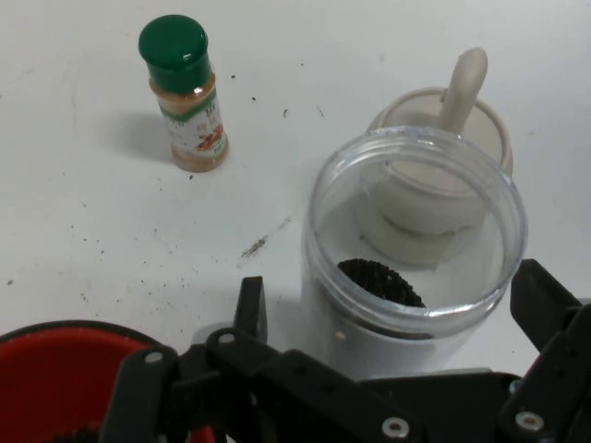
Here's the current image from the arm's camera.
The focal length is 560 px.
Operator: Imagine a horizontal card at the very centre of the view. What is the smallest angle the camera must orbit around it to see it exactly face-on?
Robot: Around 28°.
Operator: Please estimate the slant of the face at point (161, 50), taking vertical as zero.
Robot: Around 85°.
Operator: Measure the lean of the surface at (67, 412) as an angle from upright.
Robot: Around 32°.
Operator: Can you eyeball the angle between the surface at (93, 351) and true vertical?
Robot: Around 24°.
